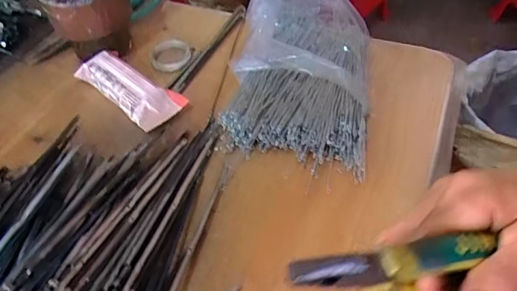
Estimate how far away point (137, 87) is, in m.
0.41
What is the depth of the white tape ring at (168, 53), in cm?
46.7
